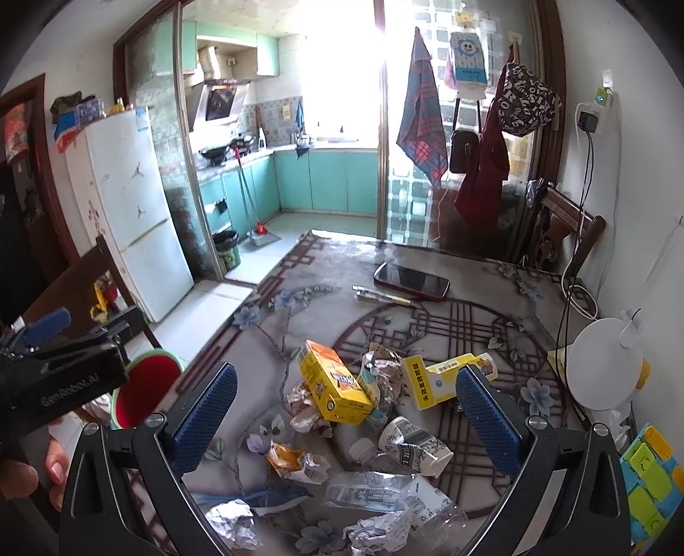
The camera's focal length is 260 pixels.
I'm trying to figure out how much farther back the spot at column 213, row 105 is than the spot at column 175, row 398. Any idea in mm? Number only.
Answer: 1548
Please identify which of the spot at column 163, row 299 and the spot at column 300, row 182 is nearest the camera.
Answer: spot at column 163, row 299
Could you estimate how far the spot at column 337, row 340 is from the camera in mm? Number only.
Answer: 468
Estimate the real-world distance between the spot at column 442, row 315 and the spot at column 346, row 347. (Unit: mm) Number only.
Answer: 208
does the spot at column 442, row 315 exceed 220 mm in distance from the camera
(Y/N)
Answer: Y
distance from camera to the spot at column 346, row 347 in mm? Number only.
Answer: 452
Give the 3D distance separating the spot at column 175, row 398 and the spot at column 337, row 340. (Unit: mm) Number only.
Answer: 315
